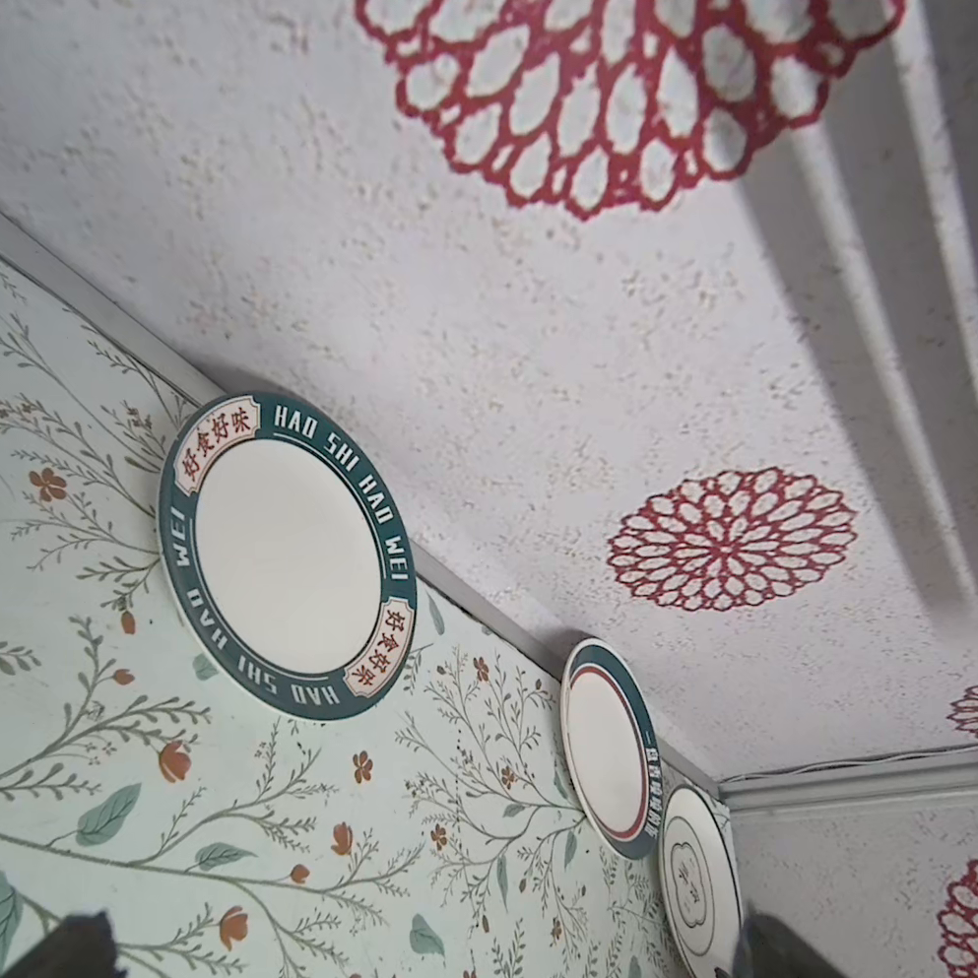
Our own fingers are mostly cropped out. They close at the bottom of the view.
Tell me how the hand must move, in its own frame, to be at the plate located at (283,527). left 7.5 centimetres; down 6.0 centimetres; forward 29.2 centimetres
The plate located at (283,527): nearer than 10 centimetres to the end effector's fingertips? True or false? false
